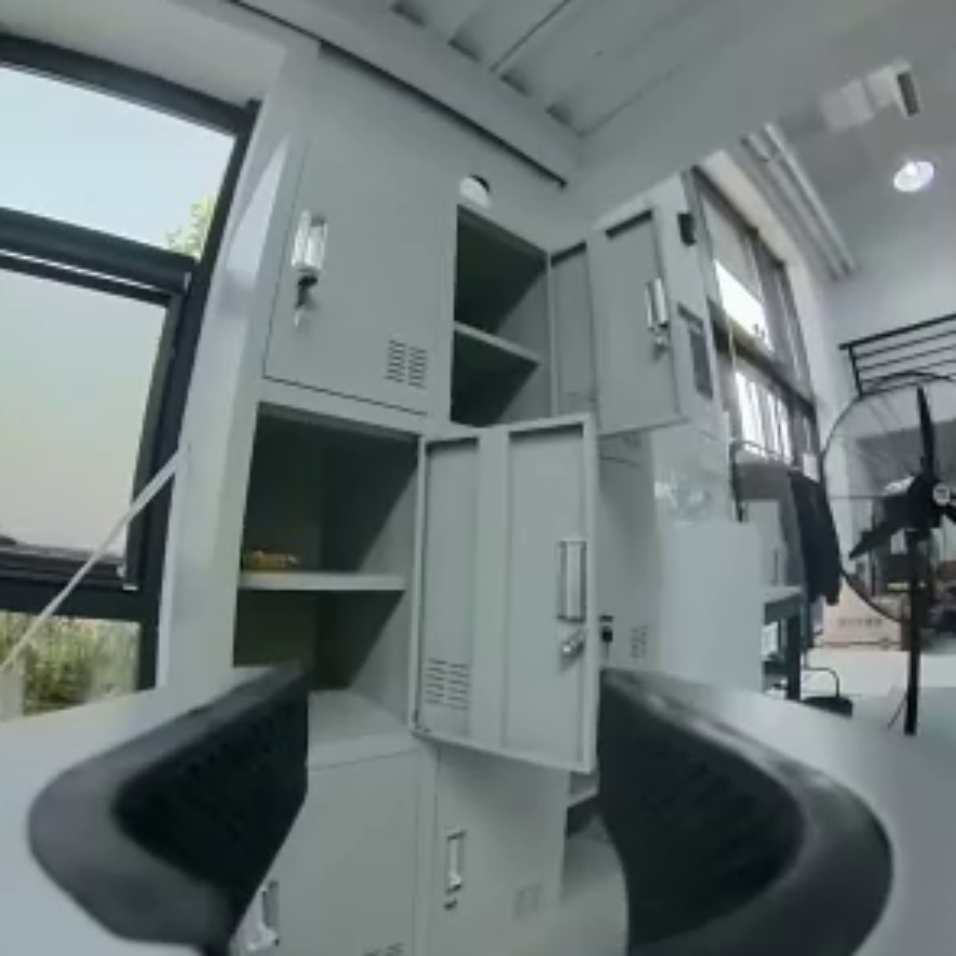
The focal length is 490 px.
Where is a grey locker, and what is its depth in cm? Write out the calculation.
Location: (507, 520)
Opposite edges: (503, 429), (503, 753)
Apparent size = 753 − 429 = 324 px
Physical size ≈ 40.7 cm
Depth = focal length × physical size / apparent size = 490 × 40.7 / 324 = 61.6 cm
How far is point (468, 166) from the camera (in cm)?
151.8
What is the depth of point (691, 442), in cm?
205.0
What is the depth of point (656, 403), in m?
0.76
